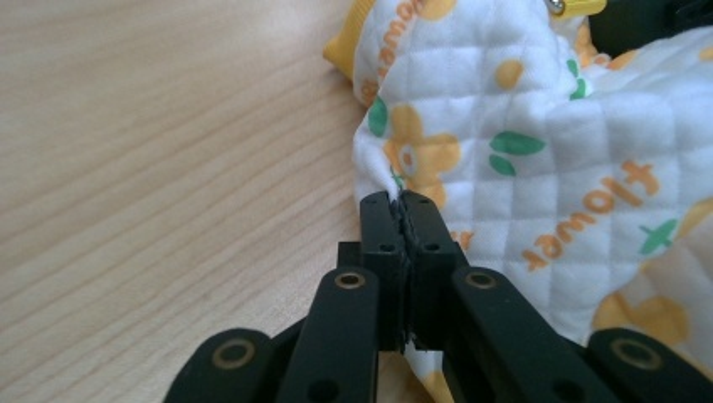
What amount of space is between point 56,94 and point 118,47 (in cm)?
3.2

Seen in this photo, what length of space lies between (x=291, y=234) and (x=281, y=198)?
1.4 centimetres

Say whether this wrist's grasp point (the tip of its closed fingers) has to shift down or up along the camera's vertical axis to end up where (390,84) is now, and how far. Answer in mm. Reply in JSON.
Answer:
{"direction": "up", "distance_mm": 38}

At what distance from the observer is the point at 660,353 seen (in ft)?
0.176

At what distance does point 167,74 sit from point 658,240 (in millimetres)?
182

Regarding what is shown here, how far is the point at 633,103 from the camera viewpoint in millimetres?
81

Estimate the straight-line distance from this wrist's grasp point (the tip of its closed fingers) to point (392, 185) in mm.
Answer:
16

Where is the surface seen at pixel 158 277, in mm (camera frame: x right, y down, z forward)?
(-61, 24, 113)

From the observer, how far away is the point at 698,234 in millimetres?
93

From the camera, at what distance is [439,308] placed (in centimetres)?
7.7

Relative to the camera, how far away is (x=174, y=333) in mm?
106

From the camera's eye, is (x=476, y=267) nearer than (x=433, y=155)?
Yes

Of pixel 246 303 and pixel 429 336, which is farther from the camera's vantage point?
pixel 246 303

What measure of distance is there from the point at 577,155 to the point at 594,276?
0.109 feet

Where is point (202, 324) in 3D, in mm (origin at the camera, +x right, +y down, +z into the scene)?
(-45, 37, 108)

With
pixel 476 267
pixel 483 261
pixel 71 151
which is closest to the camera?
pixel 476 267

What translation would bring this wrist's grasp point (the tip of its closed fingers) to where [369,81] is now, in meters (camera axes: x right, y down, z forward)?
(-0.006, -0.045, 0.005)

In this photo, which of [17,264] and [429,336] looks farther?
[17,264]

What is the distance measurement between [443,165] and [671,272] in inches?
2.64

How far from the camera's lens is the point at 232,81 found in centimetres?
15.4

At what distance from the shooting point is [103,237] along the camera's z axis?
118 mm

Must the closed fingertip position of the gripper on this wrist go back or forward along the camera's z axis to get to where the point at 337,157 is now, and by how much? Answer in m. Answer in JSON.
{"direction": "forward", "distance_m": 0.028}

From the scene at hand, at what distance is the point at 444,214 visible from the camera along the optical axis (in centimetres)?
9.9

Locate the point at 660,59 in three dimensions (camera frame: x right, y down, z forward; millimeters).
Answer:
(81, -37, 95)

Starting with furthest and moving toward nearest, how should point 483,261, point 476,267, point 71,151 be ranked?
point 71,151, point 483,261, point 476,267

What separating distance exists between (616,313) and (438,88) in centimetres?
7.3

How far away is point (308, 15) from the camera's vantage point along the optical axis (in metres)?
0.177
